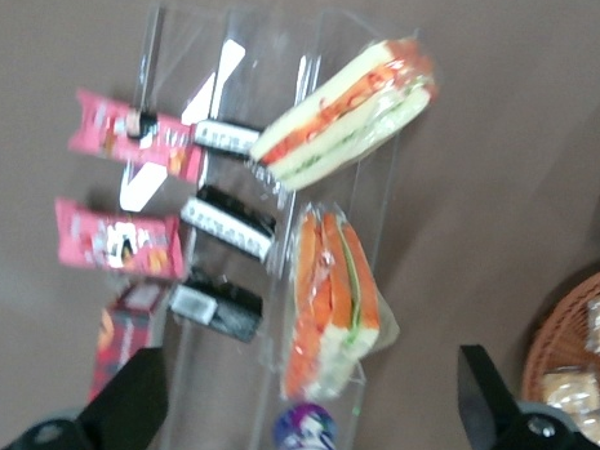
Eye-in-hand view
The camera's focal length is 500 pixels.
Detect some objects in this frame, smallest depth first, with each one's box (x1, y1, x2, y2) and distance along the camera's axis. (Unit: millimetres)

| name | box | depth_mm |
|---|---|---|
| wrapped sandwich | [249, 39, 436, 190] | 292 |
| wrapped sandwich | [281, 206, 397, 400] | 297 |
| red box | [89, 282, 170, 400] | 422 |
| pink snack package | [68, 89, 204, 183] | 450 |
| pink snack package | [55, 199, 186, 280] | 458 |

